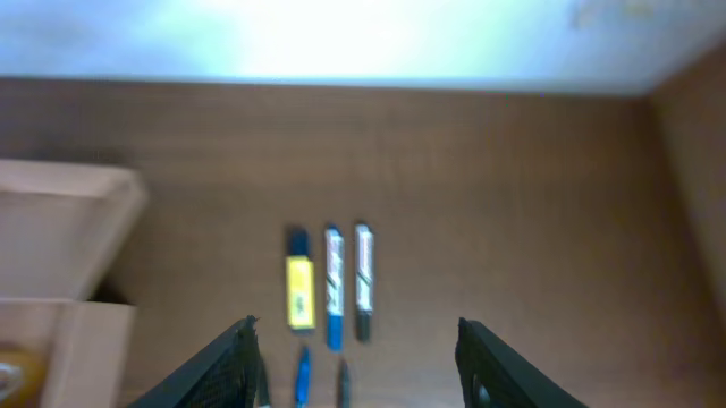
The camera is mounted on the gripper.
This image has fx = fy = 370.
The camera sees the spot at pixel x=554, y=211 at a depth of 20 inches.
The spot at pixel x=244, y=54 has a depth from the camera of 18 inches.
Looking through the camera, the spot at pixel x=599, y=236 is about 20 inches away.
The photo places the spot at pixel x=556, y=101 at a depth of 22 inches.
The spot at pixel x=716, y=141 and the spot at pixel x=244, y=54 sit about 26 inches from each other.
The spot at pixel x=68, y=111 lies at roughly 18 inches from the camera.
